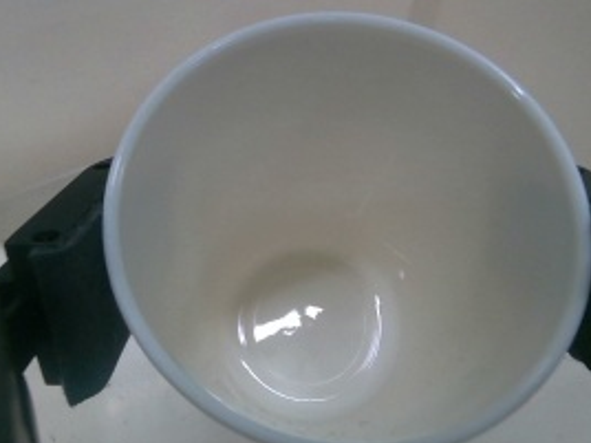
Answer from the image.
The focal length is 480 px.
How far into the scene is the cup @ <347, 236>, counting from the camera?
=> 14 cm
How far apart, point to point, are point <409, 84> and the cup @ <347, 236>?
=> 5 cm
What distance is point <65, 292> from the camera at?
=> 7 cm
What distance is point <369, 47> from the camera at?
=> 10 cm
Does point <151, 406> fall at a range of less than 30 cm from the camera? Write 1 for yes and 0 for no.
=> 1
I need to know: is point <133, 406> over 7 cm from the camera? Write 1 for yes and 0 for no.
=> 1
